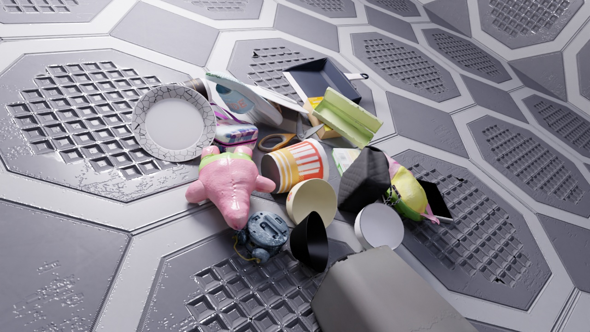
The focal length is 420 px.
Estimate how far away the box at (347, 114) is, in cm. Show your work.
Edges: (320, 101), (373, 136)
Physical size ~ 18.0 cm
Size in pixels = sqrt((373 - 320)**2 + (136 - 101)**2) = 64 px
Distance from the camera = focal length * physical size / size in pixels = 420 * 18.0 / 64 = 118.1 cm
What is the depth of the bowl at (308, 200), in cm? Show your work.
Edges: (286, 203), (337, 203)
Physical size ~ 11.4 cm
Size in pixels = 337 - 286 = 51 px
Distance from the camera = focal length * physical size / size in pixels = 420 * 11.4 / 51 = 93.9 cm
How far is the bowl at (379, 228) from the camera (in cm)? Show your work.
Edges: (354, 226), (403, 226)
Physical size ~ 11.4 cm
Size in pixels = 403 - 354 = 49 px
Distance from the camera = focal length * physical size / size in pixels = 420 * 11.4 / 49 = 97.7 cm
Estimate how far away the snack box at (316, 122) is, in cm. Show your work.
Edges: (310, 97), (330, 138)
Physical size ~ 13.5 cm
Size in pixels = sqrt((330 - 310)**2 + (138 - 97)**2) = 46 px
Distance from the camera = focal length * physical size / size in pixels = 420 * 13.5 / 46 = 123.3 cm
